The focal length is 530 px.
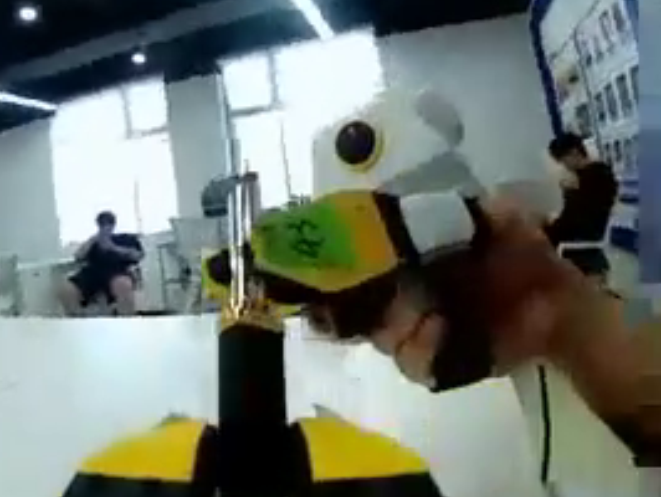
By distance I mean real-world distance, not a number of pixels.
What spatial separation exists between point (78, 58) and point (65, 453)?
461.2cm

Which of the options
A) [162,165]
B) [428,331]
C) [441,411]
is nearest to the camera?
[428,331]

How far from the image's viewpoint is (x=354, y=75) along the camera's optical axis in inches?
181.31

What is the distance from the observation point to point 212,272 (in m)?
0.142

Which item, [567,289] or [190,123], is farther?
[190,123]

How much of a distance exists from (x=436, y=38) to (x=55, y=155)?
415.4 cm

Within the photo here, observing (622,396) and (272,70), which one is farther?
(272,70)

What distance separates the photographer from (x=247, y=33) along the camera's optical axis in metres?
4.456

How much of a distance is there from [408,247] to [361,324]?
0.054 meters

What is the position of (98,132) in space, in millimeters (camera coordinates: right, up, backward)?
(-2451, 1191, -5061)

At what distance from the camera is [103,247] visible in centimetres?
404.1

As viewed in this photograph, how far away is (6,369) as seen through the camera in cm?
63.7

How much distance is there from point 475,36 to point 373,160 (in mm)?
4649

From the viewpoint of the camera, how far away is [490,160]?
4292 mm

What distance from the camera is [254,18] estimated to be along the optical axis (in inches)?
165.40

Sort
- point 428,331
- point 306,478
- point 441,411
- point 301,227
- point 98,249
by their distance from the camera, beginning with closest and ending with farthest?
point 306,478
point 301,227
point 428,331
point 441,411
point 98,249

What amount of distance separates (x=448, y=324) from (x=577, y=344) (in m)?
0.094

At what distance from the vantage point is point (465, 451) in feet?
1.091

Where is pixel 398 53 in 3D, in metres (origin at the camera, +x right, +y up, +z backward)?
(0.656, 1.736, -4.495)

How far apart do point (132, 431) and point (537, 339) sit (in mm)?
341

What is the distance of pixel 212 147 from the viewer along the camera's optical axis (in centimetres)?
485.5

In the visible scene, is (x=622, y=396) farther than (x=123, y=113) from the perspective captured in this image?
No

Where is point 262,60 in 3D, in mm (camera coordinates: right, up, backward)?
(-637, 1799, -4787)
